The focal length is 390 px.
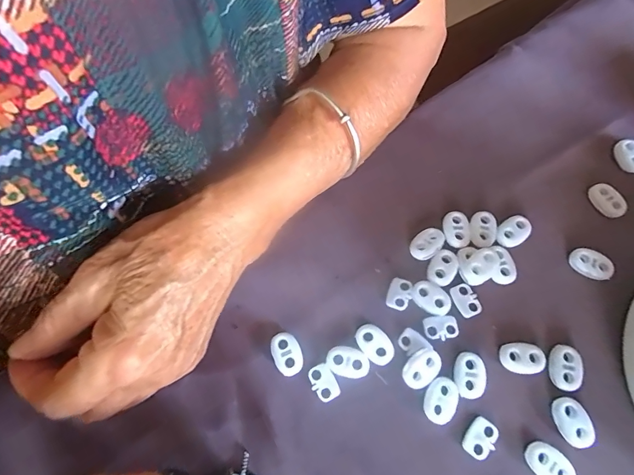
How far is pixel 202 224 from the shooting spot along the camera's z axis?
174 mm

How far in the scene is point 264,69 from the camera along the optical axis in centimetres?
20.8

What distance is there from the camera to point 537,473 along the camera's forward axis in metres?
0.191

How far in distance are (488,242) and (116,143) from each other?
0.673 feet

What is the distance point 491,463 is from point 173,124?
0.220 meters

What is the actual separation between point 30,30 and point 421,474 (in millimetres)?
240

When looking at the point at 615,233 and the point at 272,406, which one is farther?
the point at 615,233

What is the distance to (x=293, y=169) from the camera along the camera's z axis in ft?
0.651

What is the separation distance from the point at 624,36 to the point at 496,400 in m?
0.284

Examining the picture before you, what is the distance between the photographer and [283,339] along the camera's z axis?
0.214 metres

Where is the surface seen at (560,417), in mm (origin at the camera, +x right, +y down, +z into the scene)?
(120, 89, 199)

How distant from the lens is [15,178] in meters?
0.142

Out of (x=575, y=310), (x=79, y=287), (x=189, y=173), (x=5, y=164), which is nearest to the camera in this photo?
(x=5, y=164)

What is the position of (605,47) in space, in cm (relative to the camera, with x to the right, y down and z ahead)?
(21.2, -14.0, 29.6)

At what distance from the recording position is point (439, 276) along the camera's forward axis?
225 mm

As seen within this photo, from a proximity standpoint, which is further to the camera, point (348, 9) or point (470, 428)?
point (348, 9)

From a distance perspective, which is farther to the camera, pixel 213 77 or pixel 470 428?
pixel 470 428

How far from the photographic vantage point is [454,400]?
201 mm

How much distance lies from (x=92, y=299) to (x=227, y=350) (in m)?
0.075

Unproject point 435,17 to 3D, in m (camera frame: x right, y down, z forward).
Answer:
(0.073, -0.136, 0.244)

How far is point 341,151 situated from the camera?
0.717 feet

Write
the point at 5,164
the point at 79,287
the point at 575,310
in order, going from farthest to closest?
the point at 575,310 > the point at 79,287 > the point at 5,164
